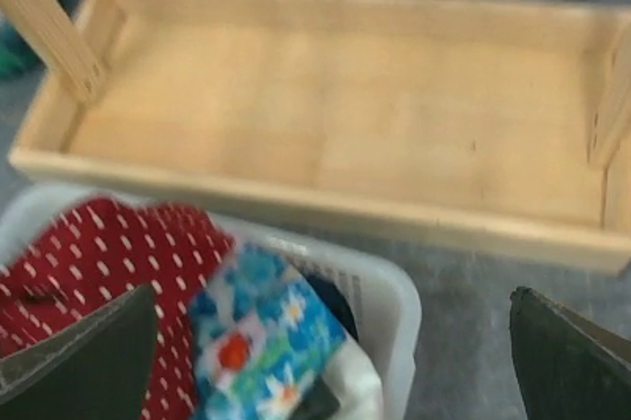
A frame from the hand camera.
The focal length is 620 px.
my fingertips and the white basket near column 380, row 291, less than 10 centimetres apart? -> no
